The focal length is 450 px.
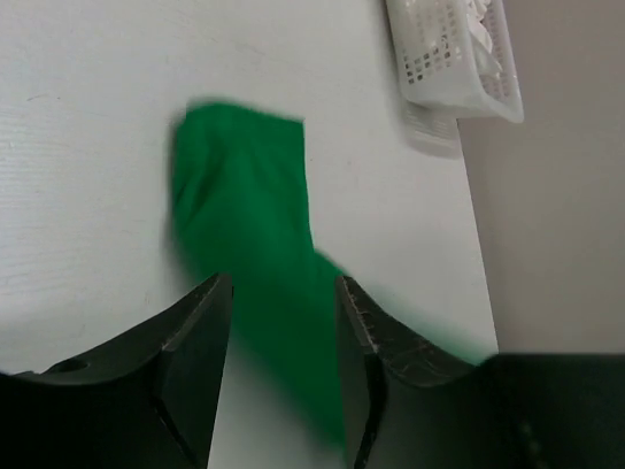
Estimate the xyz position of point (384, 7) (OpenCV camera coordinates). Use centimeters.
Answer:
(9.5, -30.0, 59.5)

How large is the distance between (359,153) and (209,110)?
206 mm

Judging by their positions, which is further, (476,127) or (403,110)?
(476,127)

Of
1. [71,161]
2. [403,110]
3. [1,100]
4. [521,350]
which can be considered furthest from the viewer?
[521,350]

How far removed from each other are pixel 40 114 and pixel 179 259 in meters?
0.106

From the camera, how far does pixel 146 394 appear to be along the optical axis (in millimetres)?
69

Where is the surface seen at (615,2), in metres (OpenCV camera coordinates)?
(0.446, -0.341, 0.673)

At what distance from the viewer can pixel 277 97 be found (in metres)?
0.375

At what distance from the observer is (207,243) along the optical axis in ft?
0.927

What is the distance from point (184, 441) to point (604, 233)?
76.6 cm

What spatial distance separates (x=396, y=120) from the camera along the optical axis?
57.0 centimetres

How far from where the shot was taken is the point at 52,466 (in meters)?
0.049

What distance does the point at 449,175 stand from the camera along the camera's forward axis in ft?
2.302

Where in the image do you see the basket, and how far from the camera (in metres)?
[442, 68], 0.543 metres

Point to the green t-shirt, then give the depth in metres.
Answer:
[244, 194], 0.310 metres

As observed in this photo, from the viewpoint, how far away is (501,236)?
78.6 cm

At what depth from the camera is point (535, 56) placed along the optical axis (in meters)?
0.744

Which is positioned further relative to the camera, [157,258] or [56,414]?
[157,258]

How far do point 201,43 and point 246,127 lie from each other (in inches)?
2.57
